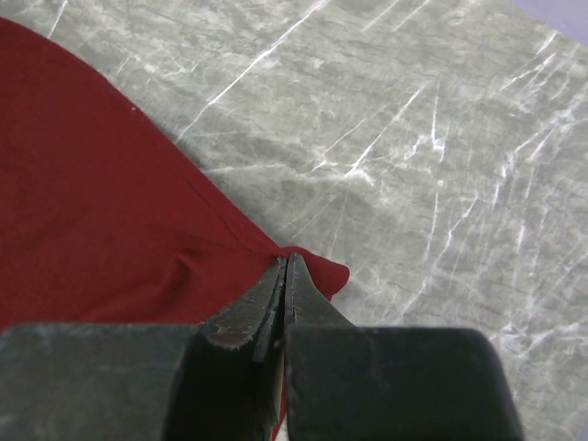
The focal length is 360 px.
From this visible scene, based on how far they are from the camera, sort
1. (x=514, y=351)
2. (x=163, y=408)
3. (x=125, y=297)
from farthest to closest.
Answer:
(x=514, y=351) > (x=125, y=297) > (x=163, y=408)

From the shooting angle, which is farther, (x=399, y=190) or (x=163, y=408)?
(x=399, y=190)

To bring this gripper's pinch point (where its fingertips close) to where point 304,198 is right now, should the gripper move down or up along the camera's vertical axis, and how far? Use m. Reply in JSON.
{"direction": "up", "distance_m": 0.034}

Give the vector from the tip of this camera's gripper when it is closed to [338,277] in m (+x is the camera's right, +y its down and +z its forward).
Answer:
(0.034, 0.027, 0.130)

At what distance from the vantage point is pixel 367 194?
0.947ft

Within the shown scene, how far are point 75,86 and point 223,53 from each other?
11.6cm

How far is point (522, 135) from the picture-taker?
29.7 centimetres

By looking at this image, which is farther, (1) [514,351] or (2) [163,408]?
(1) [514,351]

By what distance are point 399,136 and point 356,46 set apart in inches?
3.28

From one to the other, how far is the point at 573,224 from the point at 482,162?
0.090 metres

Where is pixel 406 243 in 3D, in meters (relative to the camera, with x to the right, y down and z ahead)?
(0.083, 0.019, 0.287)

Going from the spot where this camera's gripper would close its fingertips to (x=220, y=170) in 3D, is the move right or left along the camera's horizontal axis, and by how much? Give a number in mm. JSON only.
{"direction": "left", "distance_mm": 58}

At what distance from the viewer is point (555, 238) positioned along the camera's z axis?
291 mm

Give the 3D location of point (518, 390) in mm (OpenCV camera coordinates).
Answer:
(170, 135, 280)

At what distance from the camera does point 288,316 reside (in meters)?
0.087

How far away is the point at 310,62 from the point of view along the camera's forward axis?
0.296 metres

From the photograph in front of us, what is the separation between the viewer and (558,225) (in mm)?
292

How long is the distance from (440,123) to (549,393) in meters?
0.231

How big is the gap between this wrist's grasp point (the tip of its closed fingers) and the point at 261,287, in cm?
4.3

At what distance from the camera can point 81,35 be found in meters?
0.291

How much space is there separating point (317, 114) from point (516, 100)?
16.8cm

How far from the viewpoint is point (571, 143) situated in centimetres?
29.8

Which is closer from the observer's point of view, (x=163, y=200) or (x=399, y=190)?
(x=163, y=200)

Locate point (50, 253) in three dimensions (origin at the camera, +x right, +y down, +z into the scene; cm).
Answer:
(-18.8, 2.6, 26.8)

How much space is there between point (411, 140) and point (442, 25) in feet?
0.342

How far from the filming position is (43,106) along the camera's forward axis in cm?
27.4

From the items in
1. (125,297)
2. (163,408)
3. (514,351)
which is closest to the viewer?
(163,408)
